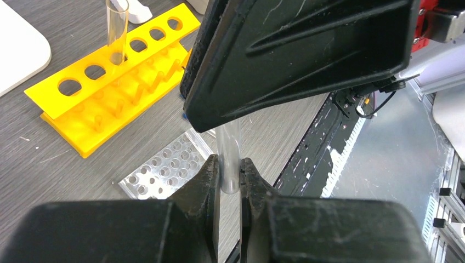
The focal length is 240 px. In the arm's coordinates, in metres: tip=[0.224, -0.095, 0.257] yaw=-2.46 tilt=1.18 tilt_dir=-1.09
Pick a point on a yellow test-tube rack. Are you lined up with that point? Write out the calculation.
Yellow test-tube rack: pixel (88, 115)
Where the gripper would land if lowered straight down: (161, 181)
Gap right in the image ≈ -0.109 m
Gap up in the image ≈ 0.086 m
Image right, in the arm's axes = (cos(yaw), sin(yaw)) = (cos(-2.46), sin(-2.46)) = (-0.777, -0.630)
Image up, in the arm's axes = (-sin(yaw), cos(yaw)) = (0.630, -0.777)
Move = gap right · image right + gap up · image up = -0.109 · (-0.777, -0.630) + 0.086 · (0.630, -0.777) = (0.139, 0.002) m
New position = tip + move = (0.224, -0.095) + (0.139, 0.002) = (0.363, -0.093) m
Length of the move = √(0.139² + 0.002²) = 0.139 m
Lined up (within 0.02 m)? 0.139 ≥ 0.02, so no
